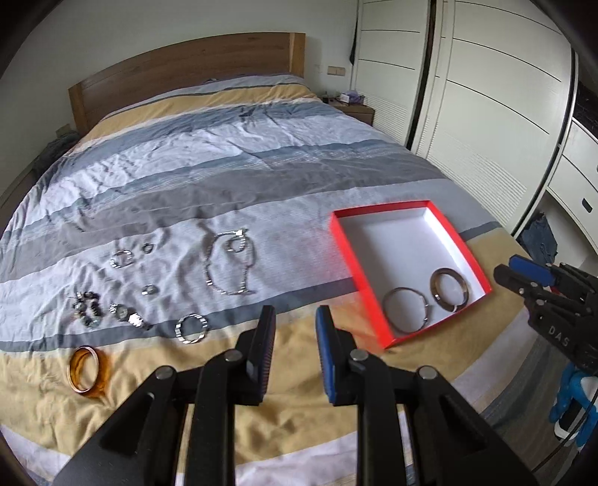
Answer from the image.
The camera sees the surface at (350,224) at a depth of 360 millimeters.
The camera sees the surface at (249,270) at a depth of 305 millimeters.
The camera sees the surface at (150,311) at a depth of 252 millimeters.
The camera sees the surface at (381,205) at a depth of 352 millimeters.
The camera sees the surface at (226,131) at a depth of 698 millimeters.
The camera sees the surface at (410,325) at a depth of 259 millimeters.
